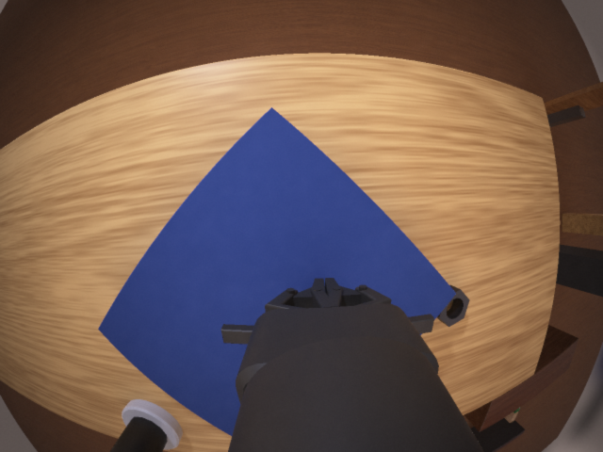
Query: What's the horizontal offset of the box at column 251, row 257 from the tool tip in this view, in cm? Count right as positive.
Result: -5.0
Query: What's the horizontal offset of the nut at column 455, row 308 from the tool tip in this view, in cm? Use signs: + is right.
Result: 16.1
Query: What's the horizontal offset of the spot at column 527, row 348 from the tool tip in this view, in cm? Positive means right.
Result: 37.0
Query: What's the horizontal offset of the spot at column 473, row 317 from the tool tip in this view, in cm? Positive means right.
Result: 20.3
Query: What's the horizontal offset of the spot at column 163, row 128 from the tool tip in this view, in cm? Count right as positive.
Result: -15.8
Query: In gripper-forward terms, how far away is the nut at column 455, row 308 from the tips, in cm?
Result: 7.1
